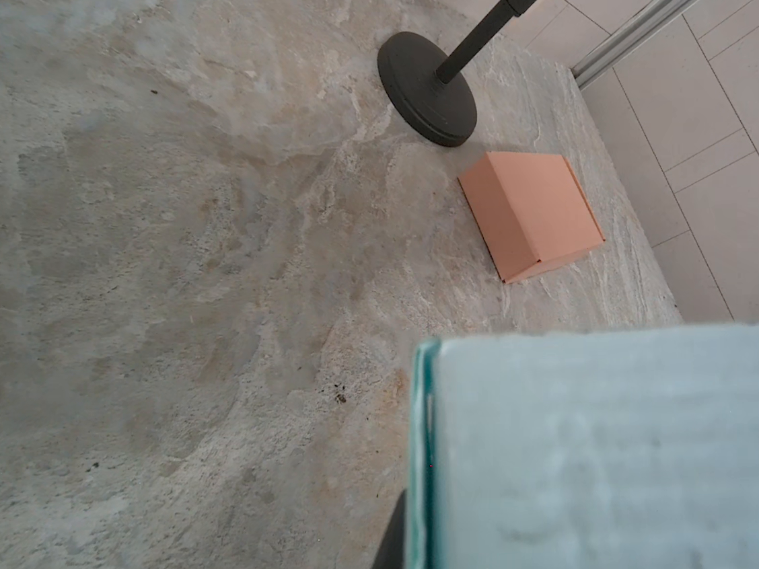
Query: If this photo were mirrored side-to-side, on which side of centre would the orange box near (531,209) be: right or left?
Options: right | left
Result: left
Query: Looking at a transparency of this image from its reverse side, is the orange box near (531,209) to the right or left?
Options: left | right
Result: left
